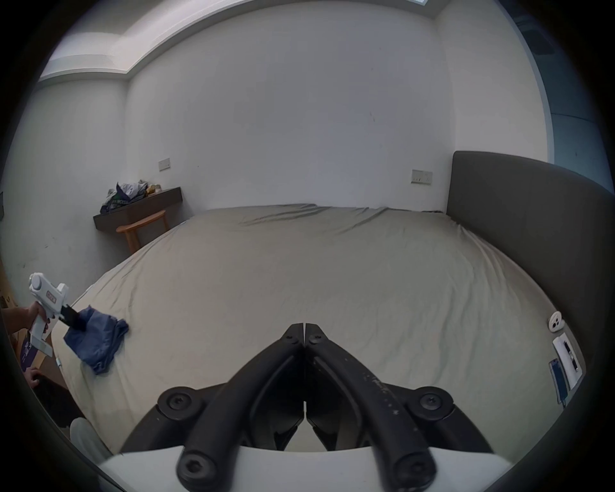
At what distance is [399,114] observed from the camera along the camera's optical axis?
92.6 centimetres

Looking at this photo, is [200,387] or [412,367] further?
[412,367]

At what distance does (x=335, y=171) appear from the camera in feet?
3.851

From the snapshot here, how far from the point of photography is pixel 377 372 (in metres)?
0.266

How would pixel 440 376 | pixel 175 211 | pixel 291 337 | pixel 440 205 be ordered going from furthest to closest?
pixel 175 211
pixel 440 205
pixel 440 376
pixel 291 337

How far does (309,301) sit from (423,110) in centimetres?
143.3

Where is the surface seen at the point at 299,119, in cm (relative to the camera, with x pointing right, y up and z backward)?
(-5.9, 85.9, -103.3)

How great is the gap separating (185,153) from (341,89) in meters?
1.320

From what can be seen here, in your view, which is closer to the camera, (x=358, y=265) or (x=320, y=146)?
(x=358, y=265)

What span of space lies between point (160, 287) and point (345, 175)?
121.3cm

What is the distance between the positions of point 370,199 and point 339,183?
0.256 m

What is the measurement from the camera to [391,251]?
66.5cm

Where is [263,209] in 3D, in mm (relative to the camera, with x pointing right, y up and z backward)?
(-313, 264, -1244)

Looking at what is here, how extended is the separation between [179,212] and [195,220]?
54.5cm

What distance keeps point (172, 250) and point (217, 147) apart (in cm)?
89.9

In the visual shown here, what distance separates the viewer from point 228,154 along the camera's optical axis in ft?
3.877

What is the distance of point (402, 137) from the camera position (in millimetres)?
998

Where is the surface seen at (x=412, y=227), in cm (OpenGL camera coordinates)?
(58.2, 10.8, -90.2)

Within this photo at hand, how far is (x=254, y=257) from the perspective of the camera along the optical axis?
0.661m

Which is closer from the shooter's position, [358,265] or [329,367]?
[329,367]

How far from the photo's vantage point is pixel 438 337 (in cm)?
30.6

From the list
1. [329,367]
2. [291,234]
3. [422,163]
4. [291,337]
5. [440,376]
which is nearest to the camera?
[329,367]

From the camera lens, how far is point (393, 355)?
0.291 metres
